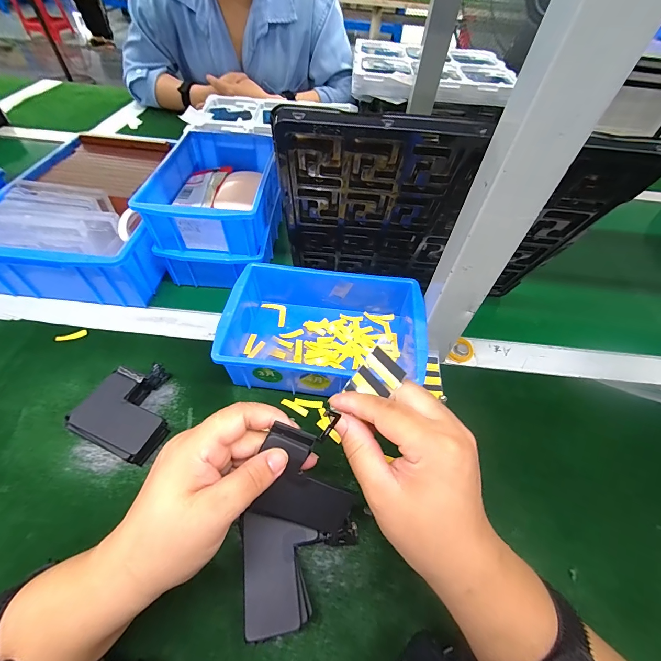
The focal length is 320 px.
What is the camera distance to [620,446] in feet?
1.01

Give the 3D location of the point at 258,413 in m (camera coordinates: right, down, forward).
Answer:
(-0.045, 0.053, 0.205)

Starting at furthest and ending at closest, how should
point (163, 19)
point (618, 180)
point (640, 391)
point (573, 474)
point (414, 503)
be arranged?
point (163, 19)
point (640, 391)
point (573, 474)
point (618, 180)
point (414, 503)

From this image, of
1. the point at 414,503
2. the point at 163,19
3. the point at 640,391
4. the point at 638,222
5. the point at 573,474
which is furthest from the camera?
the point at 638,222

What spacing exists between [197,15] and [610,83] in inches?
34.30

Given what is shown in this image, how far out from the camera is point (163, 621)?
229 mm

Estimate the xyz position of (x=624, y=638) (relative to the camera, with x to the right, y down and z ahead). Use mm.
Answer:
(217, 228, 238)

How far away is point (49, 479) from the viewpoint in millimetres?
278

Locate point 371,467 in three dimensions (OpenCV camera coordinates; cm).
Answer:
(2.3, 7.8, 18.3)

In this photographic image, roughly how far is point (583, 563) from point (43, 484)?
1.489 ft

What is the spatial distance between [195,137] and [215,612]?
0.53m

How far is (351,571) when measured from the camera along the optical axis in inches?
9.88

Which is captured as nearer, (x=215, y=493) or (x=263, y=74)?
(x=215, y=493)

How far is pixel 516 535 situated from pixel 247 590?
0.22 metres

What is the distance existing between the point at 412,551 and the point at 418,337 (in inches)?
7.19

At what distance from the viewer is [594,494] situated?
0.960 ft

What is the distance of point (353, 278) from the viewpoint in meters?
0.36

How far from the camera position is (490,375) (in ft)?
1.21

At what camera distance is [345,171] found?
0.892 feet

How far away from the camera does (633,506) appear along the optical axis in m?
0.29

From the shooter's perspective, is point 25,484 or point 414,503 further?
point 25,484

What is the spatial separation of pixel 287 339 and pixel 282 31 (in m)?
0.74

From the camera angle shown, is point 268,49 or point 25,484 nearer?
point 25,484
